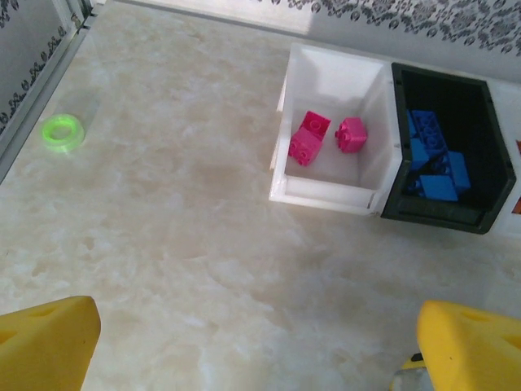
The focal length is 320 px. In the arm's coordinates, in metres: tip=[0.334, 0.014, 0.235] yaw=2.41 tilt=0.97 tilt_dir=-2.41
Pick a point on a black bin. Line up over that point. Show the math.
Black bin: at (444, 215)
Going straight down, the gripper lands at: (217, 355)
Gap right in the picture ≈ 0.230 m
Gap up in the picture ≈ 0.136 m
Picture right, in the arm's axes = (cos(yaw), sin(yaw)) = (cos(2.41), sin(2.41)) = (-0.744, 0.668)
Picture up, in the arm's axes = (-sin(yaw), cos(yaw)) = (-0.668, -0.744)
Move = gap right * picture right + gap up * picture up = 0.230 * (-0.744, 0.668) + 0.136 * (-0.668, -0.744) = (-0.262, 0.052) m
Goal = tip + move = (0.334, 0.014) + (-0.262, 0.052) = (0.072, 0.066) m
Length of the move = sqrt((-0.262)^2 + 0.052^2) = 0.267 m
Lined up already (within 0.02 m)? 0.267 >= 0.02, so no
